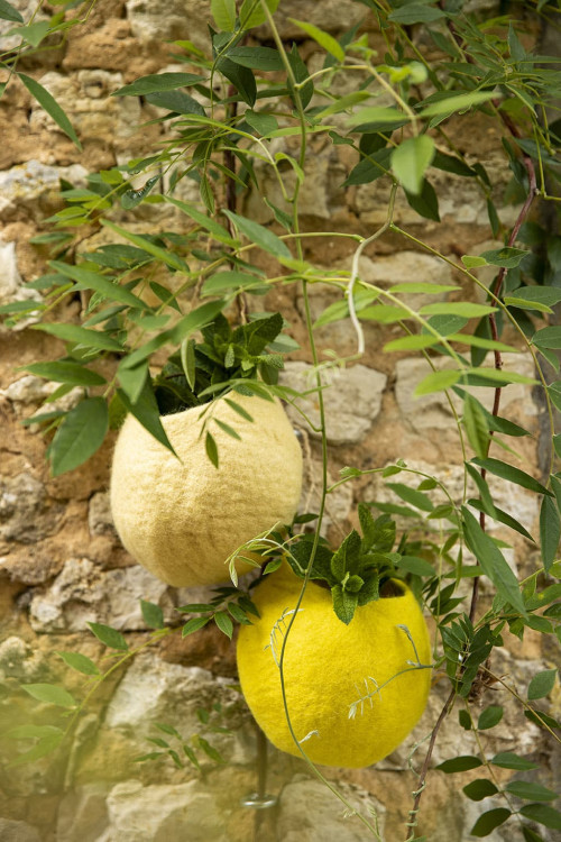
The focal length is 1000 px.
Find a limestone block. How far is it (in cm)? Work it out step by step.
Location: (95, 597)
Edges: (29, 607), (166, 589)
Apparent size = √((166 - 29)² + (607 - 589)²) = 138 px
True size ≈ 14.0 cm
Distance = focal length × true size / apparent size = 1000 × 14.0 / 138 = 101.4 cm
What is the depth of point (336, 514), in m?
1.051
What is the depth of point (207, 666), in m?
1.026
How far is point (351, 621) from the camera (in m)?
0.841
